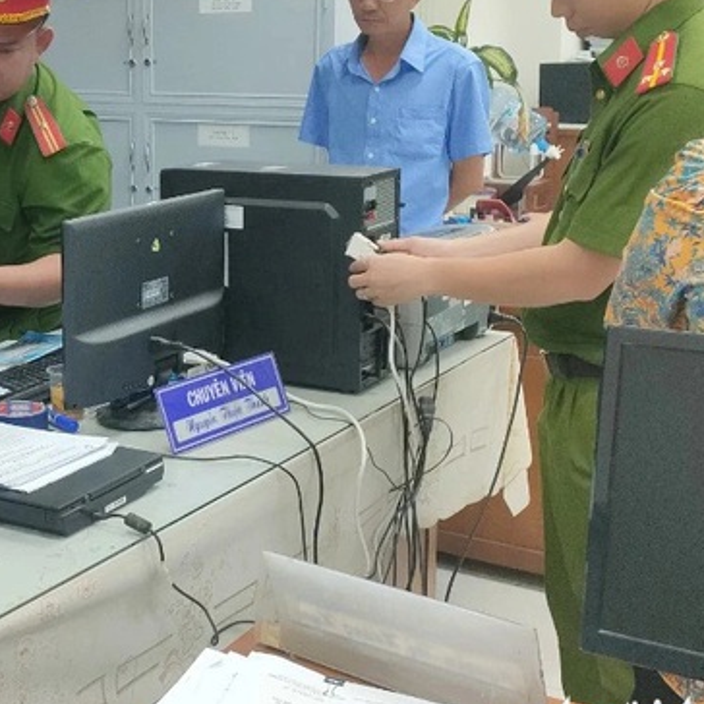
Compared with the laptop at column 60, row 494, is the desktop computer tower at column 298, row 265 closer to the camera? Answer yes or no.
No.

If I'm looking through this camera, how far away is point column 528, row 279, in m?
2.878 meters.

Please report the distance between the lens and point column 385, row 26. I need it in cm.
442.3 centimeters.

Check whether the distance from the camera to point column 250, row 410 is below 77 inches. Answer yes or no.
No.

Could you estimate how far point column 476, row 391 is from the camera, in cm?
349.3 centimeters.

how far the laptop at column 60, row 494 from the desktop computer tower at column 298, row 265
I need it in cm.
79.6 centimeters.

